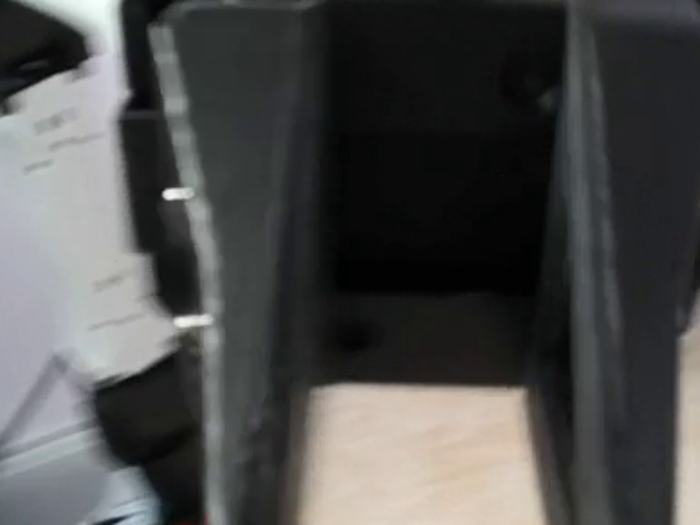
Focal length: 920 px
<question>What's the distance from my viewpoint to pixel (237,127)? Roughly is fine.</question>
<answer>11 centimetres</answer>
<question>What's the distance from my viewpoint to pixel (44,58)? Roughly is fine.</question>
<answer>47 centimetres</answer>
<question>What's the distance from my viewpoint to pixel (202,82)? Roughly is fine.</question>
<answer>11 centimetres</answer>
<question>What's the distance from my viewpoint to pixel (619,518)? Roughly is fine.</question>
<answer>8 centimetres</answer>
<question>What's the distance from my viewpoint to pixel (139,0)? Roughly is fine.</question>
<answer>14 centimetres</answer>
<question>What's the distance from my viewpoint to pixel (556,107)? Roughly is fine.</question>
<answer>13 centimetres</answer>
